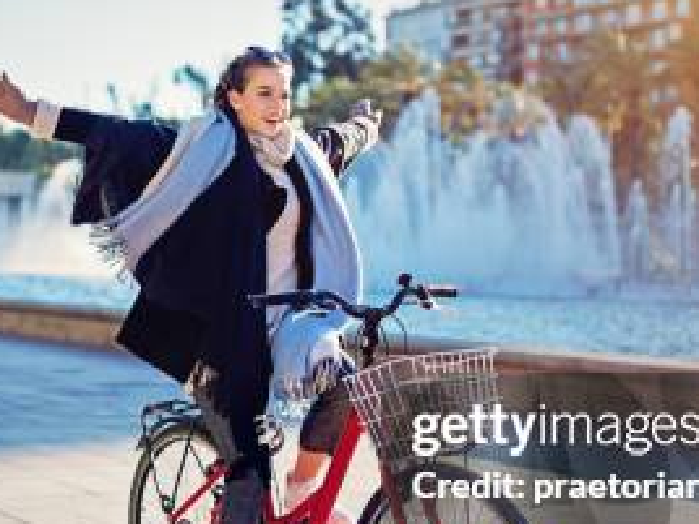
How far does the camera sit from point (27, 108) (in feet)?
14.6

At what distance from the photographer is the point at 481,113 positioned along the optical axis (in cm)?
7106

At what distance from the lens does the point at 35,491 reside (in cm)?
790

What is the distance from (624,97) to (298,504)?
194ft

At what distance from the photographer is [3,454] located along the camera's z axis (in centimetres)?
918

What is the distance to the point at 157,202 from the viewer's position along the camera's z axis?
4444 mm

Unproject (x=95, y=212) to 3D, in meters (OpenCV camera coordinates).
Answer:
(-0.78, -0.15, 4.62)

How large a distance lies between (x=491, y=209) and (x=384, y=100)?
52.3ft

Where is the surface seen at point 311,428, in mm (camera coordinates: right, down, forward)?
(-110, 482, 4365)

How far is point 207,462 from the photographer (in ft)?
15.9

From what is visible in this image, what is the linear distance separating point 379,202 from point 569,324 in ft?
94.1

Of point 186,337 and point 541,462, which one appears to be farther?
point 541,462

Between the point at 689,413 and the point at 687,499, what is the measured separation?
175cm

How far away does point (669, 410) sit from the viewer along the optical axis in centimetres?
991

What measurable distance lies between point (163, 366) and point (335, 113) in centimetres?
6911

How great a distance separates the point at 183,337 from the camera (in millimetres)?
4537

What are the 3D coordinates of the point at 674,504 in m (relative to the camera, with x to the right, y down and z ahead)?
(1.67, 1.26, 7.96)

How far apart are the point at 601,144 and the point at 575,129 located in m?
3.64

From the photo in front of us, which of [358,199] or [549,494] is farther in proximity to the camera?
[358,199]

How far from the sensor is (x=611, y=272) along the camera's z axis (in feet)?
169

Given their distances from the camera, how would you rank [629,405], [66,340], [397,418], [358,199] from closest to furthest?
[397,418] < [629,405] < [66,340] < [358,199]

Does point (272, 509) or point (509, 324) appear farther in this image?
point (509, 324)

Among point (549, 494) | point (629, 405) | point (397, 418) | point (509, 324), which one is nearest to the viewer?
point (397, 418)
